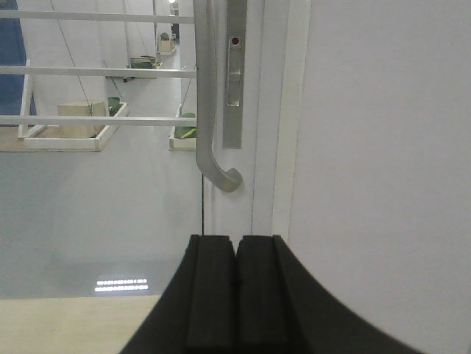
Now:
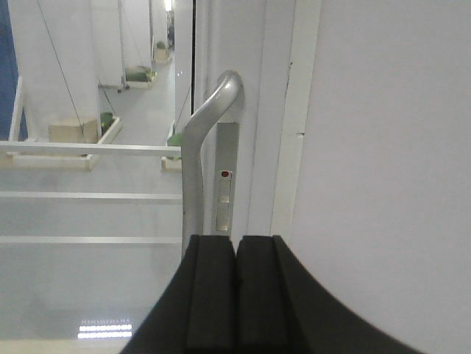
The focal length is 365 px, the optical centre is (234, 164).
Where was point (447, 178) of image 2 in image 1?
[454, 42]
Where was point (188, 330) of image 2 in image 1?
on the gripper
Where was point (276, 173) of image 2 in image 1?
[285, 41]
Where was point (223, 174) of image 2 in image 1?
[234, 40]
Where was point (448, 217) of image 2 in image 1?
[456, 85]
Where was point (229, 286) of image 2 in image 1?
on the gripper
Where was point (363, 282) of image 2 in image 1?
[373, 163]
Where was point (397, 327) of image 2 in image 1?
[409, 211]
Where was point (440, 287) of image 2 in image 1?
[450, 164]
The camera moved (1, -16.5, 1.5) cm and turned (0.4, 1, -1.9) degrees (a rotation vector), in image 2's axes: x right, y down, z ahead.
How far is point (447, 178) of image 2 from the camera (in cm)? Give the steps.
Match in image 1: (454, 42)
Lens distortion: small
With the camera's turn undone = (454, 42) rotated by (-0.4, -1, 1.9) degrees = (449, 53)
Parallax in y = 53 - 178 = -125 px
Pixels from centre = 53 - 164 = -111 px
Depth = (focal length × move down - pixels from centre × move ahead) / parallax = (365 × (-16.5) - (-111) × 1.5) / (-125) = (-6022.5 - (-166.5)) / (-125) = -5856 / (-125) = 46.8 cm
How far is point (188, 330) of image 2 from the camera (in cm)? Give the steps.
Match in image 1: it moves with the camera, so can't triangulate
Estimated depth ≈ 7.5 cm
